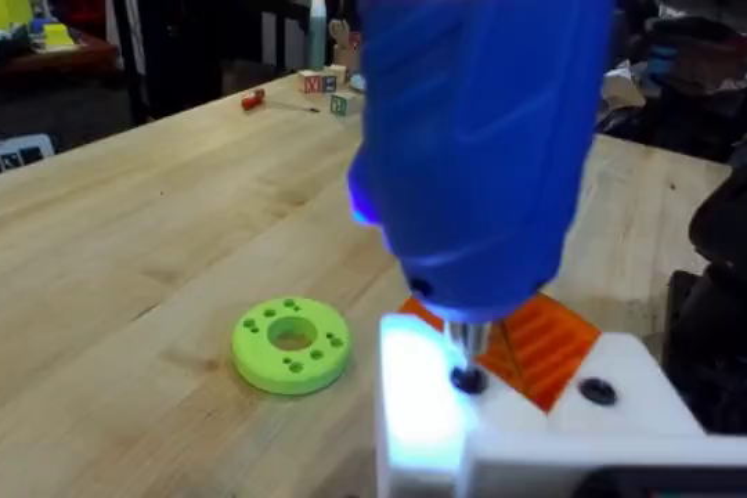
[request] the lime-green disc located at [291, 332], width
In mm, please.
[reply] 85
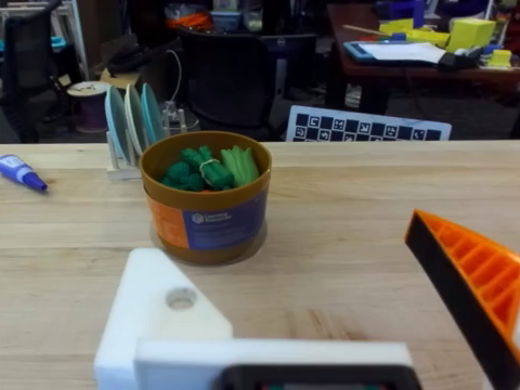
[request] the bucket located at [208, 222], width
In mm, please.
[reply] 120
